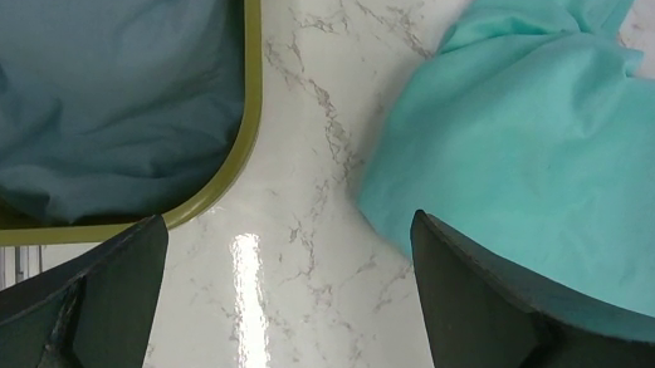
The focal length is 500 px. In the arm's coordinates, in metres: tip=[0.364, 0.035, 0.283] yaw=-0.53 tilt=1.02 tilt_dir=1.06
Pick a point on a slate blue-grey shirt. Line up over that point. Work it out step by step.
Slate blue-grey shirt: at (69, 50)
Going straight down, the gripper lands at: (302, 230)
Error right in the picture ≈ -0.137 m
Error up in the picture ≈ 0.107 m
Picture right, in the arm's axes = (cos(yaw), sin(yaw)) = (cos(-0.53), sin(-0.53)) = (0.863, -0.506)
Picture up, in the arm's axes = (-sin(yaw), cos(yaw)) = (0.506, 0.863)
Move = error right × picture right + error up × picture up = -0.137 × (0.863, -0.506) + 0.107 × (0.506, 0.863) = (-0.064, 0.162) m
New position = tip + move = (0.364, 0.035) + (-0.064, 0.162) = (0.300, 0.197) m
Distance to move = √((-0.064)² + 0.162²) = 0.174 m
Already lined up (within 0.02 m)? 0.174 ≥ 0.02, so no
